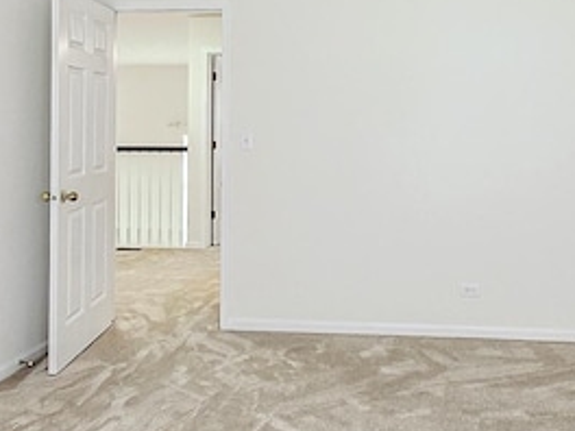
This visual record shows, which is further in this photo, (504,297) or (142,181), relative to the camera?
(142,181)

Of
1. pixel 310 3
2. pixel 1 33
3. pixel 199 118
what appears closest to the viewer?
pixel 1 33

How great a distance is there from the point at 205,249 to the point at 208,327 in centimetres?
291

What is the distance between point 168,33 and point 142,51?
145cm

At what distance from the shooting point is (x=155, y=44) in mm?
8233

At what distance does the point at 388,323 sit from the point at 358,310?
198mm

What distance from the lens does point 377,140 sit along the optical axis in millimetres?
3786

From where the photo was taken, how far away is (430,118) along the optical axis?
3.70m

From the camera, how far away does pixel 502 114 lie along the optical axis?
359 cm

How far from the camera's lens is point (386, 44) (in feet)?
12.2

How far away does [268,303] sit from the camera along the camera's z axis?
4.05 metres

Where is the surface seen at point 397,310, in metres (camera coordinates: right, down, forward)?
(0.68, 0.56, 3.88)

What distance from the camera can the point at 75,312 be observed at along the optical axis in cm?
367

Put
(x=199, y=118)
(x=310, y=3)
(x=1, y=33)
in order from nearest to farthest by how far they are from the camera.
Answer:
1. (x=1, y=33)
2. (x=310, y=3)
3. (x=199, y=118)

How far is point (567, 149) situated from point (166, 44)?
5930mm

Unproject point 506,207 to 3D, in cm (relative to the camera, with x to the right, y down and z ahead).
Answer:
(129, -5, 365)

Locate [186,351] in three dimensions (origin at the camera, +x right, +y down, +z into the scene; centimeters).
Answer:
(-53, 73, 374)

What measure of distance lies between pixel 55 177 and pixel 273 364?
1.43 metres

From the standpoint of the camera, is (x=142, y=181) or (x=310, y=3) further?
(x=142, y=181)

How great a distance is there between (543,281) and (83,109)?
2740 mm

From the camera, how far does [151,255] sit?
6713 millimetres

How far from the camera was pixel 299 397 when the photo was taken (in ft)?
10.1

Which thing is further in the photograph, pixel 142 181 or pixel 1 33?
pixel 142 181
